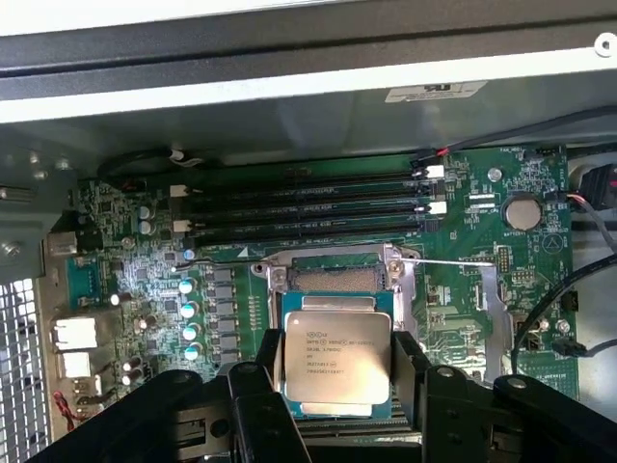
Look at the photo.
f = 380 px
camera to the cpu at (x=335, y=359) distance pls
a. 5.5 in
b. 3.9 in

a

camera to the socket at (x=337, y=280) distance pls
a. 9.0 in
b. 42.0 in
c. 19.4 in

a

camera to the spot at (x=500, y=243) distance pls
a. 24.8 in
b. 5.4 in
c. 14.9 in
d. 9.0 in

d

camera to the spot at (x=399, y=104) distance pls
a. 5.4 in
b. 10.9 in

a

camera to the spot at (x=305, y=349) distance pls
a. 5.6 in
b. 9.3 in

a

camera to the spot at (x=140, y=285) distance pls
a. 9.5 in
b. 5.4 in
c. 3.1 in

a

